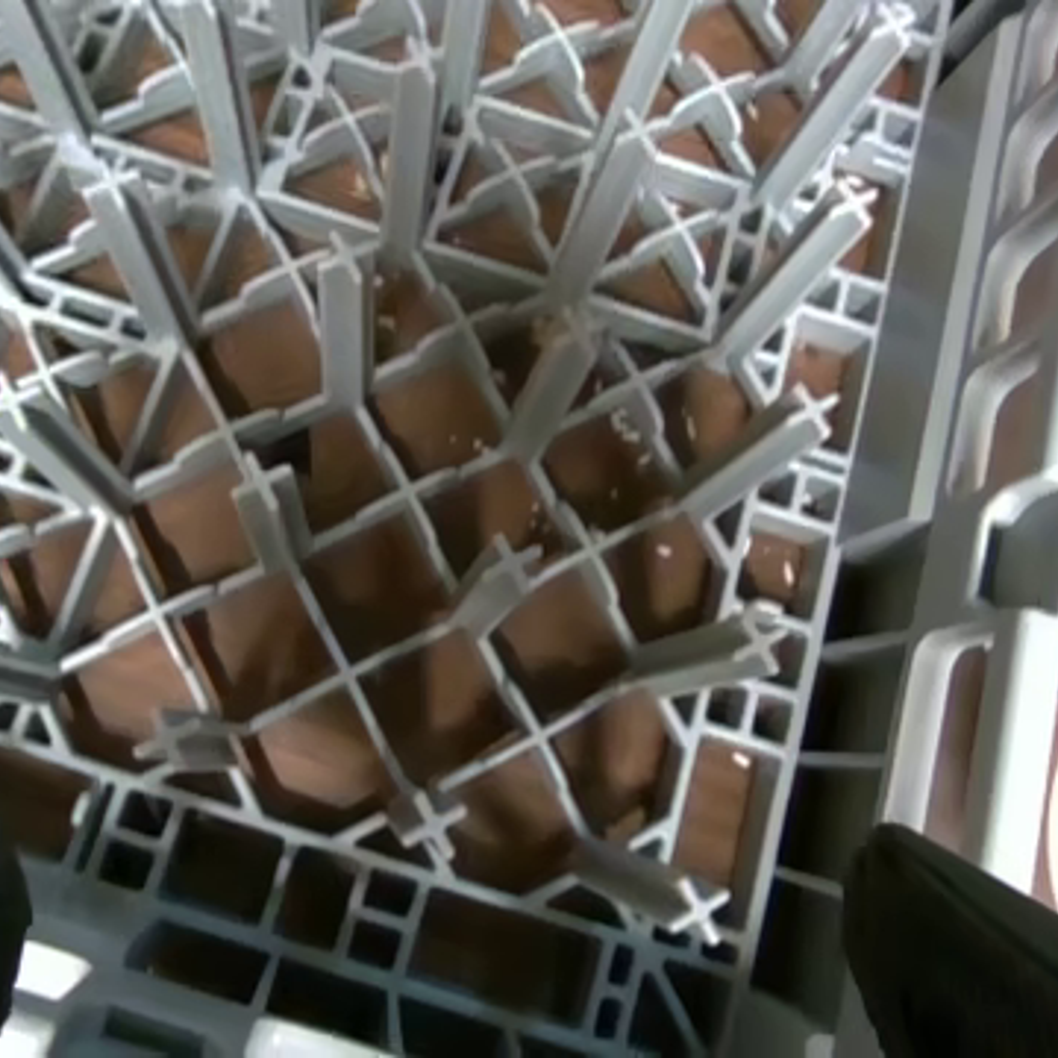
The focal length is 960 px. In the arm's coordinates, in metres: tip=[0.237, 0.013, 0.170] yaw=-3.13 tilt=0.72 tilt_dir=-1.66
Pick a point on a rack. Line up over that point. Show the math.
Rack: pixel (1000, 442)
Spot straight below the gripper: (370, 811)
Error right in the image ≈ 0.144 m
Error up in the image ≈ 0.088 m
Image right, in the arm's axes = (cos(yaw), sin(yaw)) = (cos(-3.13), sin(-3.13)) = (-1.000, -0.012)
Image up, in the arm's axes = (-sin(yaw), cos(yaw)) = (0.012, -1.000)
Move = error right × image right + error up × image up = 0.144 × (-1.000, -0.012) + 0.088 × (0.012, -1.000) = (-0.143, -0.090) m
Goal = tip + move = (0.237, 0.013) + (-0.143, -0.090) = (0.094, -0.077) m
Distance to move = √((-0.143)² + (-0.090)²) = 0.169 m
Lined up before the move (within 0.02 m)? 0.169 ≥ 0.02, so no
